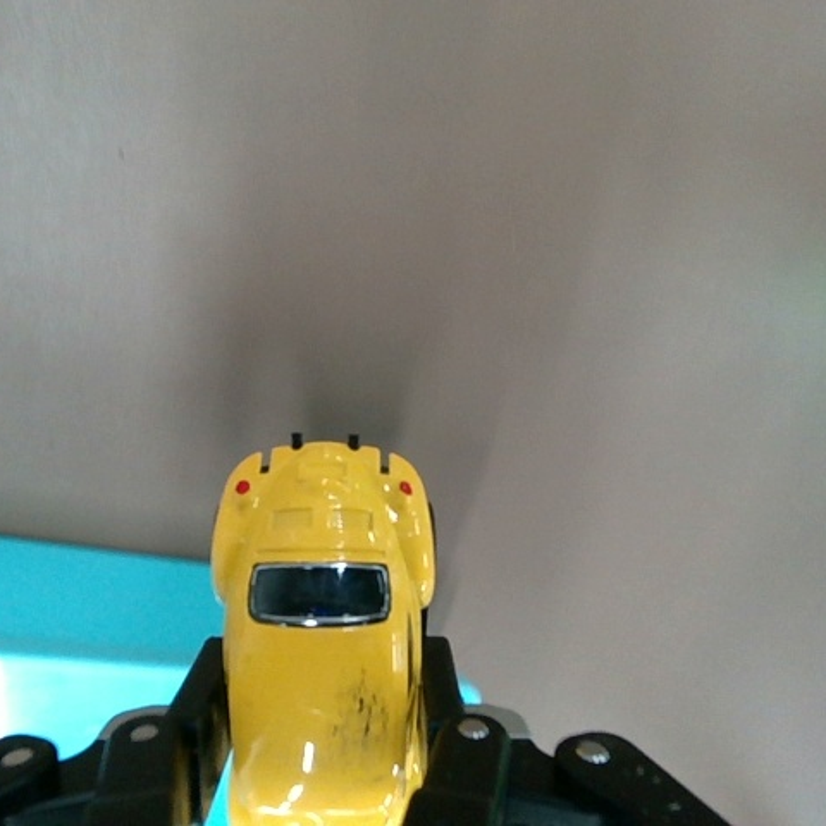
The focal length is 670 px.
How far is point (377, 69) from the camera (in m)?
0.302
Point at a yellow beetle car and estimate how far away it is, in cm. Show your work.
Location: (324, 532)
Opposite edges: (226, 631), (422, 631)
Apparent span = 422 - 226 = 196 px
Physical span ≈ 3.7 cm
Distance = focal length * physical span / apparent span = 670 * 3.7 / 196 = 12.6 cm
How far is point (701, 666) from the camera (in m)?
0.497
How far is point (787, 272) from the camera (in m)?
0.402
